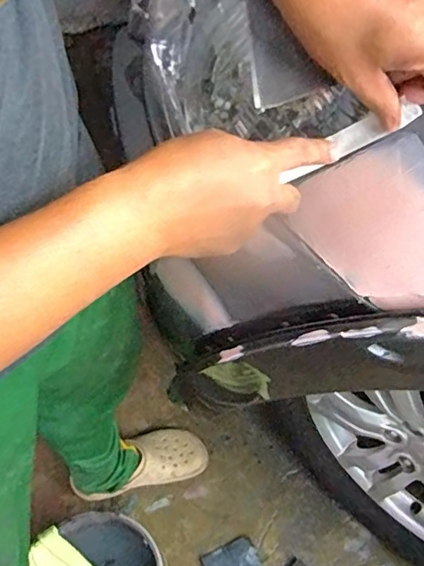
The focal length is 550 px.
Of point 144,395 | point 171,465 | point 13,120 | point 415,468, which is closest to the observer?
point 13,120

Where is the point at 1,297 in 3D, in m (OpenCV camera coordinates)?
(-0.110, 0.008, 0.299)

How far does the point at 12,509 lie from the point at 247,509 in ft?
2.157

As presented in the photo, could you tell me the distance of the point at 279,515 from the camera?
117.4 cm

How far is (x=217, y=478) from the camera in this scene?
4.013 feet

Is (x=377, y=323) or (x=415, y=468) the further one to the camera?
(x=415, y=468)

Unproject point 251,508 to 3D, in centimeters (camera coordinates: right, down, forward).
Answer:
(8.8, 50.2, 118.1)

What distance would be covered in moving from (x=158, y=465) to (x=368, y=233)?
88.1 centimetres

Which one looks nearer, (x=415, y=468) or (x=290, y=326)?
(x=290, y=326)

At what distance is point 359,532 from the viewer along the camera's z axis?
1.154m

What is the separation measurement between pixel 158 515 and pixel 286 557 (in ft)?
0.953

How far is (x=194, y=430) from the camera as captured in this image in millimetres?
1278

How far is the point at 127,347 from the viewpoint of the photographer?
2.528 ft

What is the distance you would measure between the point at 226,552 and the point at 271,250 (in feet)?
2.867

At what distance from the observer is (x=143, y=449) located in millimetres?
1178

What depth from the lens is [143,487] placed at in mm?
1207

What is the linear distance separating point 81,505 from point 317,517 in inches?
20.41

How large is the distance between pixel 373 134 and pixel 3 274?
0.283m

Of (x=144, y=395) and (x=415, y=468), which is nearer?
(x=415, y=468)

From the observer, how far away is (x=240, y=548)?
1.131 meters

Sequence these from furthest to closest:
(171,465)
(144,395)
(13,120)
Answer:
(144,395), (171,465), (13,120)

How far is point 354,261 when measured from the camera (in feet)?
1.492

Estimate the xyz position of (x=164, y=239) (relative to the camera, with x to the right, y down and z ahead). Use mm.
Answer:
(-30, -27, 354)
